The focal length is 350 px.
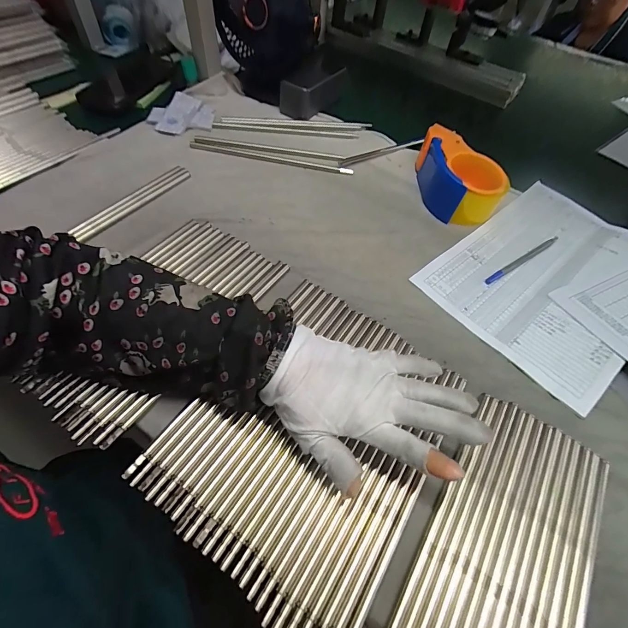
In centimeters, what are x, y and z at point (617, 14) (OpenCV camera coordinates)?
(117.2, -115.6, 133.6)

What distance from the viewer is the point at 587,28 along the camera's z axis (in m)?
1.42

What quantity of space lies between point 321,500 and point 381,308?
19.5 centimetres

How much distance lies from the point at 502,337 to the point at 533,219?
225 millimetres

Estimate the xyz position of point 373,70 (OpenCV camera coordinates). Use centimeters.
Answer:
(12.2, -49.7, 70.6)

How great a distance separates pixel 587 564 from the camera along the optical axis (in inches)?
9.88

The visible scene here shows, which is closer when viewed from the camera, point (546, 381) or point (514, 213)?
point (546, 381)

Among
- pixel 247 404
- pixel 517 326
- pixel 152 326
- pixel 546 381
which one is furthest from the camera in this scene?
pixel 517 326

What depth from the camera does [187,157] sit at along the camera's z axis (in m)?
0.51

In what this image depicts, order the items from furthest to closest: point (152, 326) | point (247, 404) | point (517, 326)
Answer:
point (517, 326), point (247, 404), point (152, 326)

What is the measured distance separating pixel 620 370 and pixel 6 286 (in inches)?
20.06

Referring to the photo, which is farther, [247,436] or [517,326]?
[517,326]

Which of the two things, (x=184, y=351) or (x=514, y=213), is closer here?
(x=184, y=351)

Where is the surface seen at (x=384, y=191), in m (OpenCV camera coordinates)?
(0.100, -0.174, 0.493)

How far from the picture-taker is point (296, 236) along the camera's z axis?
423mm

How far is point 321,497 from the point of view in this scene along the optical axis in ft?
0.85

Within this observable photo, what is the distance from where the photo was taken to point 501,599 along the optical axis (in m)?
0.23

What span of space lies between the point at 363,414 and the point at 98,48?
945 millimetres

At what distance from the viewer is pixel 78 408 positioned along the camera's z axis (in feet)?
0.92

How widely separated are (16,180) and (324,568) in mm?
574

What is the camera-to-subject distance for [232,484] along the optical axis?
26.0 cm

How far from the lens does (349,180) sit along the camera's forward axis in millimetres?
501

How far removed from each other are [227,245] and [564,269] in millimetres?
412
